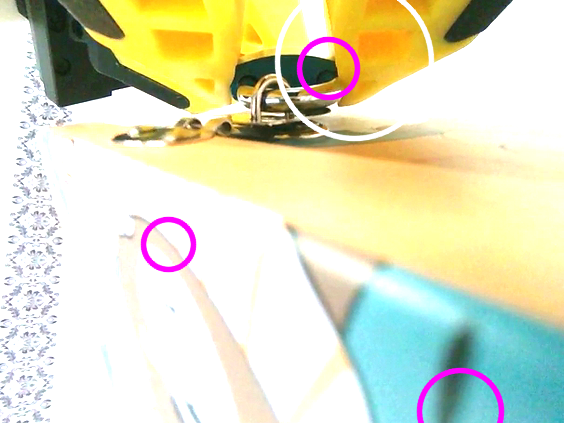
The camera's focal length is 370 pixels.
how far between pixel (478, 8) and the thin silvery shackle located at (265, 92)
4.2 centimeters

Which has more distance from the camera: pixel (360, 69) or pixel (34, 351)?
pixel (34, 351)

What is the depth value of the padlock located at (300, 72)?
7.7 centimeters

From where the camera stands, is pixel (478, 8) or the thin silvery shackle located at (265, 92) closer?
pixel (478, 8)

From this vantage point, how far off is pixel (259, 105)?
7.7 centimeters

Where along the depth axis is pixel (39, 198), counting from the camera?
56.6 centimeters

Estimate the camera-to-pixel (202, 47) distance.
6.9 centimeters

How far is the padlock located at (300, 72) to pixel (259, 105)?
1.1 centimeters

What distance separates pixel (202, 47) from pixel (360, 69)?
3.2 centimeters

